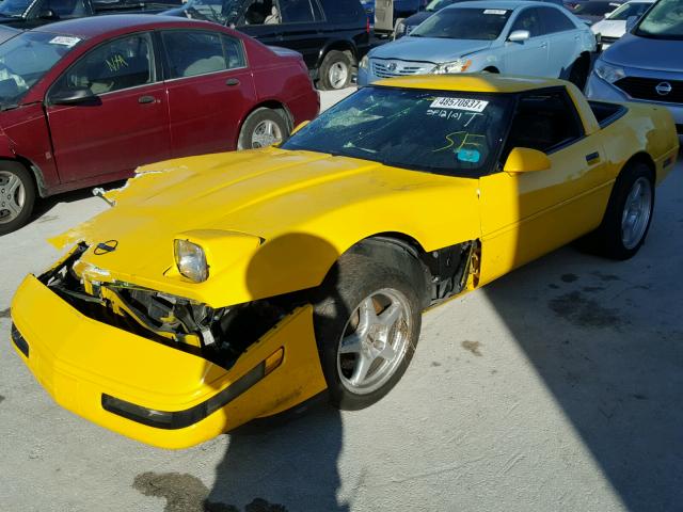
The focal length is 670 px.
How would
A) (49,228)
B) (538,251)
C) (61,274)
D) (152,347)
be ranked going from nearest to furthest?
(152,347)
(61,274)
(538,251)
(49,228)

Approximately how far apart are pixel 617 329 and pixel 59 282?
301 cm

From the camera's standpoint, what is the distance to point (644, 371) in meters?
3.43

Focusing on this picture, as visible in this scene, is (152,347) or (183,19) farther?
(183,19)

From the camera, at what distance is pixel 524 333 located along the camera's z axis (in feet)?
12.5

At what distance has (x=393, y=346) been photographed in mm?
3229

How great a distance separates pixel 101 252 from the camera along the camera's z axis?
2.93 metres

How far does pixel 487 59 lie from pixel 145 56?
466cm

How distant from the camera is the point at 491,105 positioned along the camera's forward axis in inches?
153

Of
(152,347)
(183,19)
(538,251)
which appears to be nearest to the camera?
(152,347)

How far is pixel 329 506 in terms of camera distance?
8.41ft

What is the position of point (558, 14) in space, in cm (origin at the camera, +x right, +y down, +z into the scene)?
(328, -365, 1020)

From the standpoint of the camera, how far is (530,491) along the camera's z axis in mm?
2629

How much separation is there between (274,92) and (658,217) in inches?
153

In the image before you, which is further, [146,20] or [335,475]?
[146,20]

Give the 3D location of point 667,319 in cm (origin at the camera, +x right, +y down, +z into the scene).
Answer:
(191, 37, 395)

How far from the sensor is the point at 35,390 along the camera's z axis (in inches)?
130

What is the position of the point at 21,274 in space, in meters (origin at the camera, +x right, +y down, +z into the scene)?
(-2.19, 0.13, 4.62)

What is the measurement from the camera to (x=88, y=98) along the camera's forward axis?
557 cm

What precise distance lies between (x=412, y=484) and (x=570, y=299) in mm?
2045

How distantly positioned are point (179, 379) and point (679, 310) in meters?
3.08

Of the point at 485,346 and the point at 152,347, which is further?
the point at 485,346

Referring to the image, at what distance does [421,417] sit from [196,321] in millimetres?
1114
